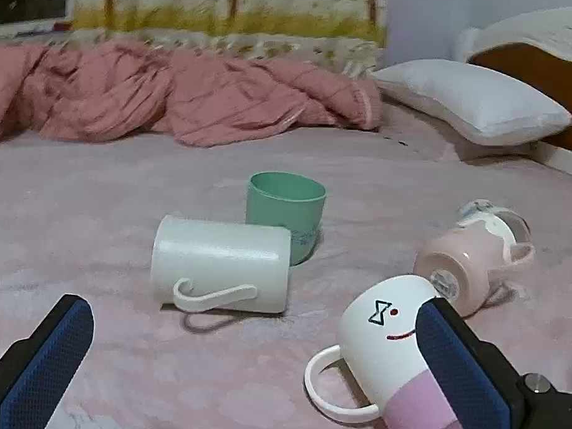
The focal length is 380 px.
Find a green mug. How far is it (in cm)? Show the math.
Position in the image: (285, 208)
Edges: (245, 210), (320, 224)
Span in pixels = sqrt((320 - 245)^2 + (224 - 210)^2) = 76 px
Actual span: about 8.5 cm
Distance from the camera = focal length * actual span / span in pixels = 380 * 8.5 / 76 = 42.5 cm
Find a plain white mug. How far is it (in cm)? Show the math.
Position in the image: (222, 270)
Edges: (151, 261), (290, 275)
Span in pixels = sqrt((290 - 151)^2 + (275 - 261)^2) = 140 px
Actual span: about 11.2 cm
Distance from the camera = focal length * actual span / span in pixels = 380 * 11.2 / 140 = 30.4 cm
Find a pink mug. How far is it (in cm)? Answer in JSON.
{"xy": [466, 270], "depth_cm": 29.4}
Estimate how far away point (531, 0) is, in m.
1.014
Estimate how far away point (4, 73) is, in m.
0.910
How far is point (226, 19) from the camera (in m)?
1.320
